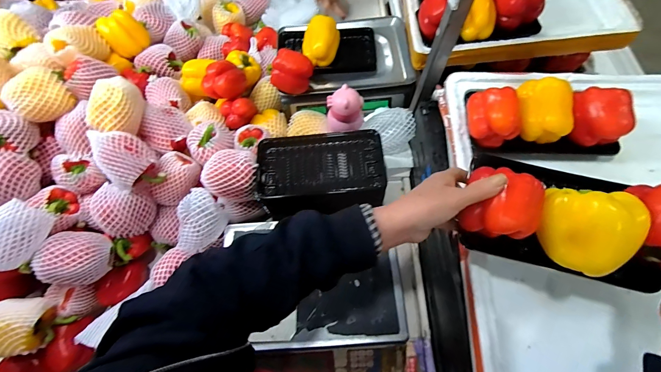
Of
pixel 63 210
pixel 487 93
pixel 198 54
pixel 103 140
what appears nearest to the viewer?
pixel 487 93

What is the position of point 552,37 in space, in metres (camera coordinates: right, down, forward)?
(0.452, -0.302, 0.614)

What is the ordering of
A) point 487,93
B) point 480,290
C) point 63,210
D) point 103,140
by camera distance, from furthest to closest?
point 63,210
point 103,140
point 487,93
point 480,290

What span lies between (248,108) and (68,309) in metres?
0.544

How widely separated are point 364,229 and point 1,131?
73.5 centimetres

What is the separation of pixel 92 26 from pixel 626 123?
1109mm

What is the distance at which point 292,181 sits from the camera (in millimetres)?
590

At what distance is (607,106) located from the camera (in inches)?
18.69

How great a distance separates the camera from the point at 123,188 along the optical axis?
0.578 m

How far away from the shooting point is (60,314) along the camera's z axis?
57.3 centimetres

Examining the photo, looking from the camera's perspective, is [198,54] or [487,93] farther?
[198,54]

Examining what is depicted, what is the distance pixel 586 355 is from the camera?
406 mm

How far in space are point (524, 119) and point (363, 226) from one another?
14.61 inches

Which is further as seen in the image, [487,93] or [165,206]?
[165,206]

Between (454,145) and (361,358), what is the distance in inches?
16.14

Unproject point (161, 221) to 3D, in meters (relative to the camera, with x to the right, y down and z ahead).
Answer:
(-0.362, 0.077, 0.646)

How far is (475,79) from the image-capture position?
0.566 meters

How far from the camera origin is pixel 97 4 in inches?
37.12

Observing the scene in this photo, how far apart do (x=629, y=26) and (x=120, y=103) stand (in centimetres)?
100.3

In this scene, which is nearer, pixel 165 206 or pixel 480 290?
pixel 480 290

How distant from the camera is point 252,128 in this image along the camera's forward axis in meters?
0.663

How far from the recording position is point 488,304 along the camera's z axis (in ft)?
1.377

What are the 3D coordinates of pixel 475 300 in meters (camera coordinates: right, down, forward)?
(0.201, 0.158, 0.418)
